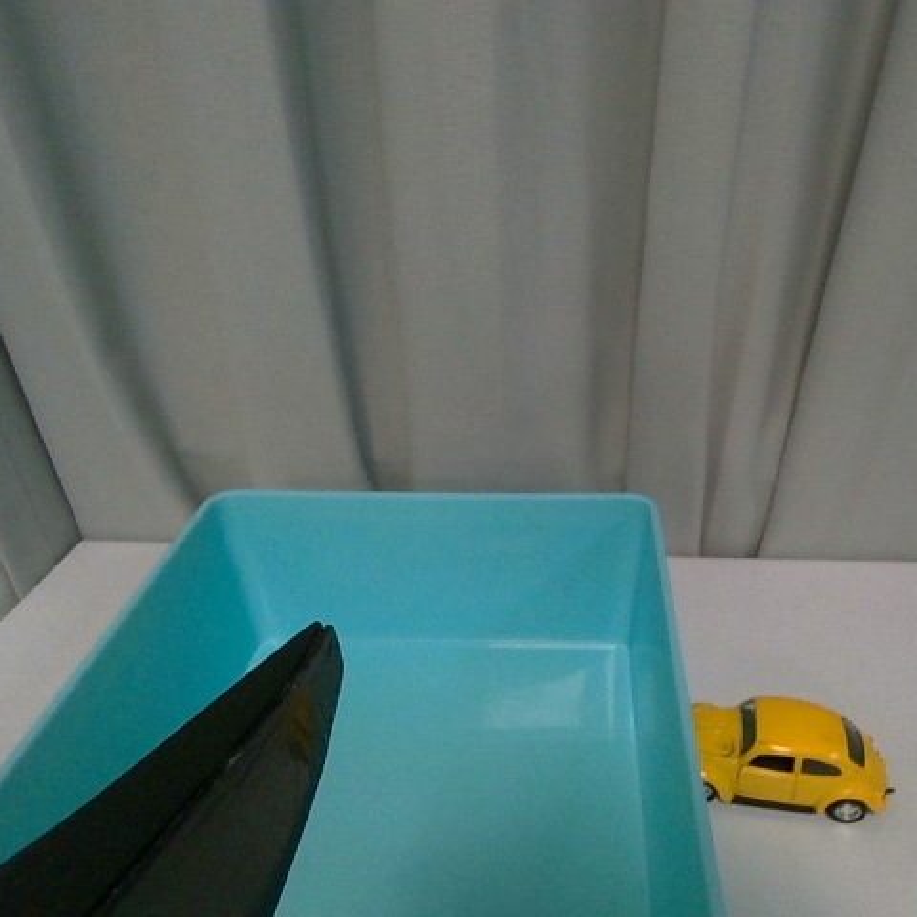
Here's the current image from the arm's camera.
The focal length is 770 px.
The correct sideways move for the gripper to avoid the toy is to the left.
For the turquoise bin seen at <512, 768> to get to the toy, it must be dragged across the image to the right.
The vertical direction in the image that takes the gripper away from the toy is up.
